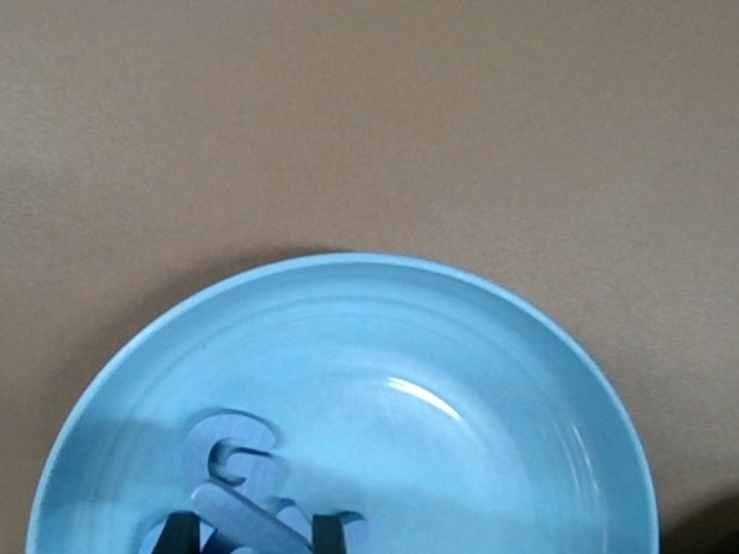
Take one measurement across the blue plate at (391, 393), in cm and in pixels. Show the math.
Physical span: about 18.5 cm
Edges: (33, 506), (644, 459)
Span in the image = sqrt((644 - 33)^2 + (506 - 459)^2) = 613 px
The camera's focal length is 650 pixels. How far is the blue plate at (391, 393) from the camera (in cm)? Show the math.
Distance from the camera = focal length * physical span / span in the image = 650 * 18.5 / 613 = 19.6 cm
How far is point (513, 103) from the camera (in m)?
0.214
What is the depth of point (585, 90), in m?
0.215
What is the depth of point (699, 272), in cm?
22.5
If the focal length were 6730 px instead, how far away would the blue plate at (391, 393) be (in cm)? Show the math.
Distance from the camera = focal length * physical span / span in the image = 6730 * 18.5 / 613 = 203.1 cm
